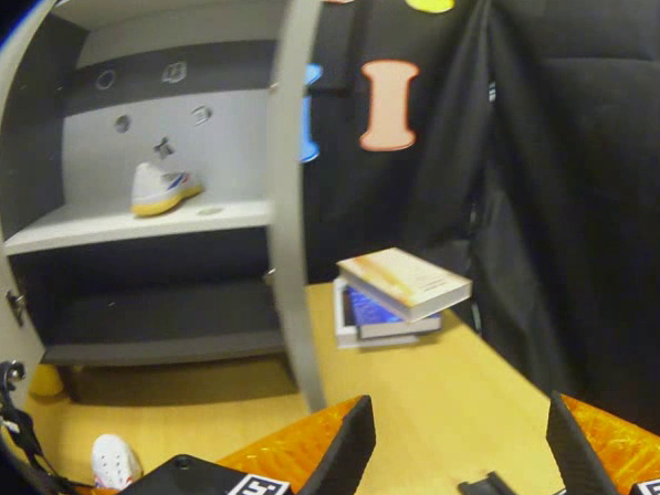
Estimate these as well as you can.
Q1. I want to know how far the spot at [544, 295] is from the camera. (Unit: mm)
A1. 846 mm

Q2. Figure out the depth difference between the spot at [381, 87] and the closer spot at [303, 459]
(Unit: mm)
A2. 781 mm

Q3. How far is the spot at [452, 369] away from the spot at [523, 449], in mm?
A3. 226 mm

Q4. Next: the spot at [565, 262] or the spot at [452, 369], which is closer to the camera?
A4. the spot at [452, 369]

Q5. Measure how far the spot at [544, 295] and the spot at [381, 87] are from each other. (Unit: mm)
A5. 823 mm

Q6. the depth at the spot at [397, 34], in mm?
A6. 823 mm

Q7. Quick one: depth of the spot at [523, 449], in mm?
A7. 375 mm

